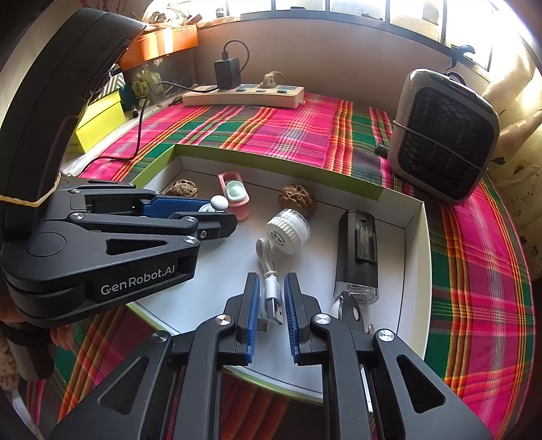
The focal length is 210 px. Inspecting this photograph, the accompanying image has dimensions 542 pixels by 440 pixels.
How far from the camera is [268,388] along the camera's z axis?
0.222 feet

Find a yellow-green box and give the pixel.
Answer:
(100, 122)

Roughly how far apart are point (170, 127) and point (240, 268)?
30.0cm

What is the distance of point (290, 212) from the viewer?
13.8 cm

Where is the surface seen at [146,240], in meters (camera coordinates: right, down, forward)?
(-0.049, 0.005, 0.073)

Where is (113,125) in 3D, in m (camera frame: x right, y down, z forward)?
(-0.377, -0.247, 0.356)

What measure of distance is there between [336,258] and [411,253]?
0.197ft

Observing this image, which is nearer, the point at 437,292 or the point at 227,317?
the point at 227,317

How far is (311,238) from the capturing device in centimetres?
15.4

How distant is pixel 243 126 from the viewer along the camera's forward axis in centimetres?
27.6

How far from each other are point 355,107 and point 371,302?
1.277 ft

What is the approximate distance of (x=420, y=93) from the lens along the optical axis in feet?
0.40

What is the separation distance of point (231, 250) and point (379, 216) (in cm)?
12.3

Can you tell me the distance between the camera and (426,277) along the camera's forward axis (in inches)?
3.82

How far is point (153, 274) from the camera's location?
0.07 metres

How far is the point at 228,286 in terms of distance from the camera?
0.13 m

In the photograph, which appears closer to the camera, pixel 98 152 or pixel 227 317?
pixel 227 317

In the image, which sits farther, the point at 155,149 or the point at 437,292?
the point at 155,149

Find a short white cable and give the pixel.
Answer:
[264, 250]
